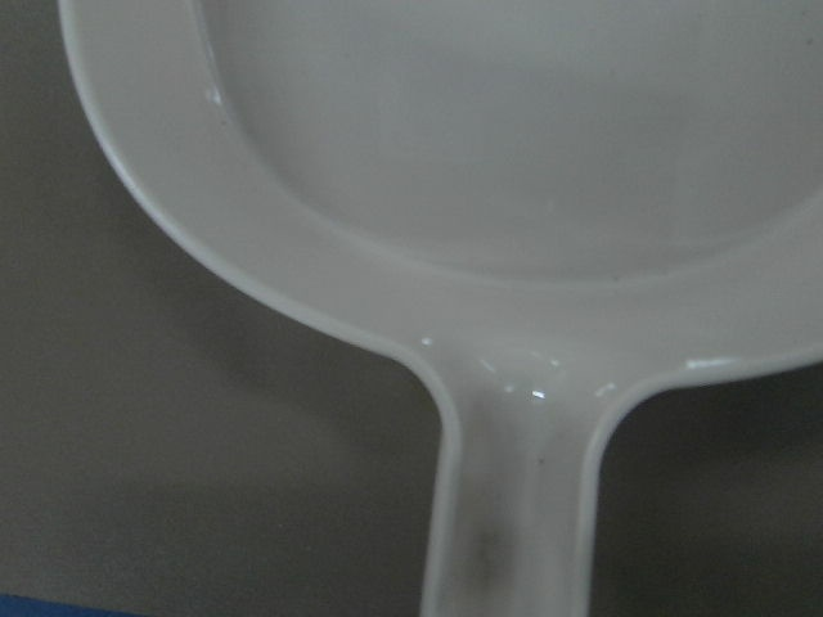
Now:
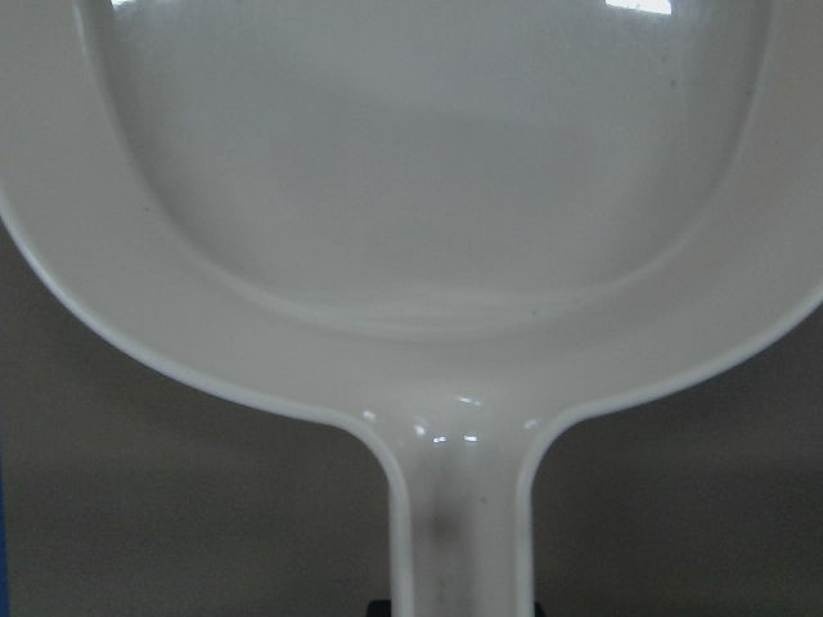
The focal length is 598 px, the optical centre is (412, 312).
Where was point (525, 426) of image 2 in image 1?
moved
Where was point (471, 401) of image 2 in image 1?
moved
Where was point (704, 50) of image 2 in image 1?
out of view
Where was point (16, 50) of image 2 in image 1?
out of view
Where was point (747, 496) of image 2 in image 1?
out of view
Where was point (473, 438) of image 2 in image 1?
moved
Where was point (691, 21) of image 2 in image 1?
out of view
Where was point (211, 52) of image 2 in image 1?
out of view
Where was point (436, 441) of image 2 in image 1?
moved
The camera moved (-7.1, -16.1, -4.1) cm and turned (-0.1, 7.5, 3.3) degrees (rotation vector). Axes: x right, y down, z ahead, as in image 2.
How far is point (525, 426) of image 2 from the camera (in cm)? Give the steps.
Same point in image 1: it moved, so can't triangulate
Estimated depth ≈ 13.5 cm
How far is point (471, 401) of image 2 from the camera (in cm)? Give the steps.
Same point in image 1: it moved, so can't triangulate
Estimated depth ≈ 14.5 cm
